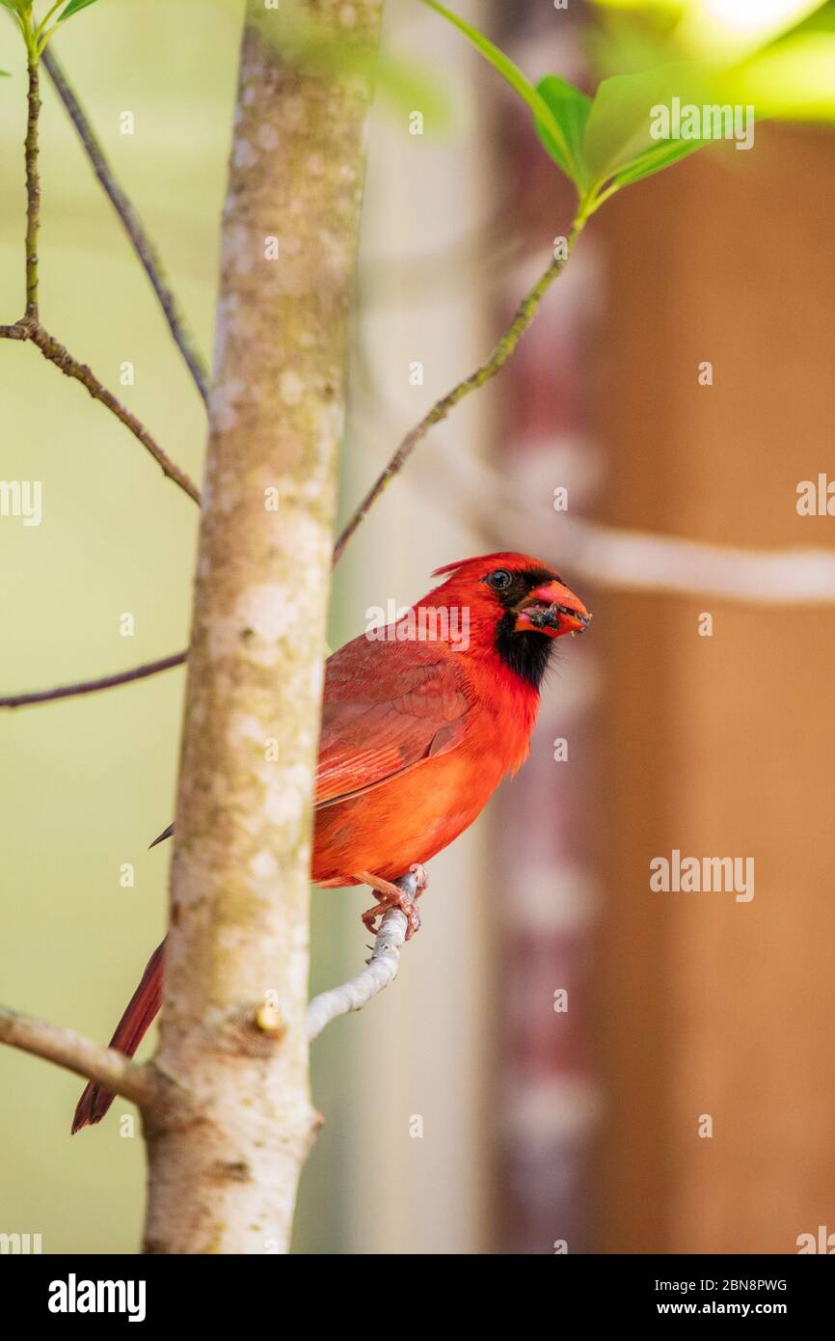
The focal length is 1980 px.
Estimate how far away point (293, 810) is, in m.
0.46
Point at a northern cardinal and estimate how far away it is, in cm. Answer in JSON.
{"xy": [415, 739], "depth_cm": 62.9}
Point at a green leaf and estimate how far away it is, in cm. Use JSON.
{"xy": [636, 117], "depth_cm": 50.0}
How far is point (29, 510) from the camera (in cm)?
78.5
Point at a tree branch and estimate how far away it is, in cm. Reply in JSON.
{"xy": [130, 227], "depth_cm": 51.3}
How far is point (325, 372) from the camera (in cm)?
46.2
